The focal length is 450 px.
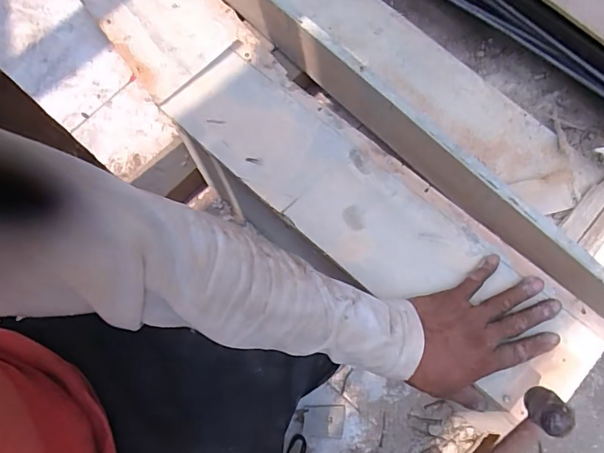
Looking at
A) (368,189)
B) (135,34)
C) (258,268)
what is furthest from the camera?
(135,34)

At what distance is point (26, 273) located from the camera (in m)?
0.229

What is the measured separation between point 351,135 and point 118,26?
0.557m

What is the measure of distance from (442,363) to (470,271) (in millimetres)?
112

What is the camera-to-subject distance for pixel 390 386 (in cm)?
64.6

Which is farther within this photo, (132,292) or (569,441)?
(569,441)

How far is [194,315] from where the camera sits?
313mm

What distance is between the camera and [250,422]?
0.462 meters

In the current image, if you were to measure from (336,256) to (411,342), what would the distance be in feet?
0.447

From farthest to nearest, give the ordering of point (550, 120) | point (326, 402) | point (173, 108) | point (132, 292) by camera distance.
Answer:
point (550, 120) → point (326, 402) → point (173, 108) → point (132, 292)

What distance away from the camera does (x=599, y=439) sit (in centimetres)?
53.0

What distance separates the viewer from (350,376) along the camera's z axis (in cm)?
65.6

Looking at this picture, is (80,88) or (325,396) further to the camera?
(80,88)

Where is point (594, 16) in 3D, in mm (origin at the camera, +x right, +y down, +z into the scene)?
(430, -307, 627)

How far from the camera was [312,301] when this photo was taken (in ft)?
1.174

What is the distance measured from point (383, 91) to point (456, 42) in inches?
13.91

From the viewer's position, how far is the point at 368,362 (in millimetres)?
406

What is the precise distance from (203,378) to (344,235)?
210 mm

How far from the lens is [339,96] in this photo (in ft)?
2.380

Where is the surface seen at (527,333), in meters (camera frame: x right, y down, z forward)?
(0.233, 0.111, 0.436)

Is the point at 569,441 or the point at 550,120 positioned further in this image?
the point at 550,120

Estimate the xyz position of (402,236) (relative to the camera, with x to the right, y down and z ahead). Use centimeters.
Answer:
(11.6, 1.1, 49.4)

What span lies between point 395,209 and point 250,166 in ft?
0.595
